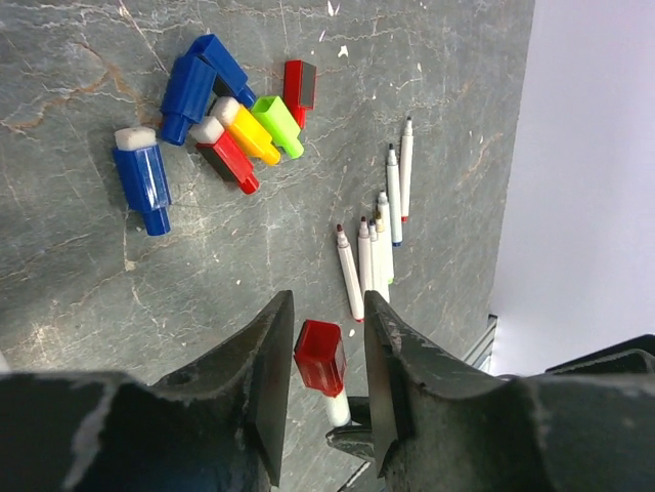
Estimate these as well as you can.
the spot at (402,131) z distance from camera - 33 cm
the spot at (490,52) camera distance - 48 cm
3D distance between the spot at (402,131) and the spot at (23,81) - 26 cm
